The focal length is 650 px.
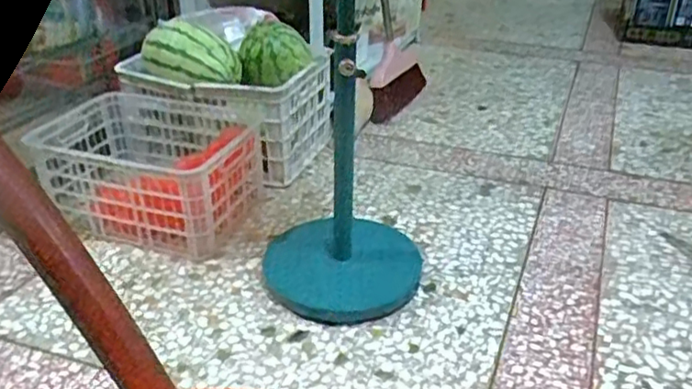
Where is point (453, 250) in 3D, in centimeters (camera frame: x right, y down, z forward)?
(23.8, 12.3, 142.5)

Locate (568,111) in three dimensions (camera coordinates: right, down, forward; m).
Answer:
(0.755, -0.282, 2.189)

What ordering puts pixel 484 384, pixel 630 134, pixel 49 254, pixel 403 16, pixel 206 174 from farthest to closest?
pixel 403 16, pixel 630 134, pixel 206 174, pixel 484 384, pixel 49 254

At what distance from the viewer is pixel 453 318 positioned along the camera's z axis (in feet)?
4.016

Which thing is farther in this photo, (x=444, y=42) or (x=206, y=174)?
(x=444, y=42)

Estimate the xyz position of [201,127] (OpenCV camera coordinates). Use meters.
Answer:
(-0.368, -0.172, 1.644)

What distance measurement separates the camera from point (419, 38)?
2.789 m

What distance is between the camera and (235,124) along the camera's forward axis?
161.2 cm

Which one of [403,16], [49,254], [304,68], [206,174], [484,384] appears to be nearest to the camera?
[49,254]

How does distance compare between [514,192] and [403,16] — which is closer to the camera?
[514,192]

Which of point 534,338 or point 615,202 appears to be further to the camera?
point 615,202

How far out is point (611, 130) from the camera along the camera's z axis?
6.823ft

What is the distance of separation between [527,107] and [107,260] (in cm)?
148.5

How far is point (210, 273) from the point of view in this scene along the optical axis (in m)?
1.350

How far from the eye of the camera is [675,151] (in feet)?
6.301

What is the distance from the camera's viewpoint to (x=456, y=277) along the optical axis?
1345 millimetres

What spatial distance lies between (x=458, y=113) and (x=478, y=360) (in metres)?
1.157

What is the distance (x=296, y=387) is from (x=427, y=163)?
0.920 meters

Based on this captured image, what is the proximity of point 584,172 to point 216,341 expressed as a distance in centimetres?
113.3

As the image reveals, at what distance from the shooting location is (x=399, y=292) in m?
1.284

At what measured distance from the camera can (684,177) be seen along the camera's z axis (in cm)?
178.2

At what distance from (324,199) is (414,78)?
2.427 ft

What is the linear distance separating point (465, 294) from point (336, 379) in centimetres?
34.6
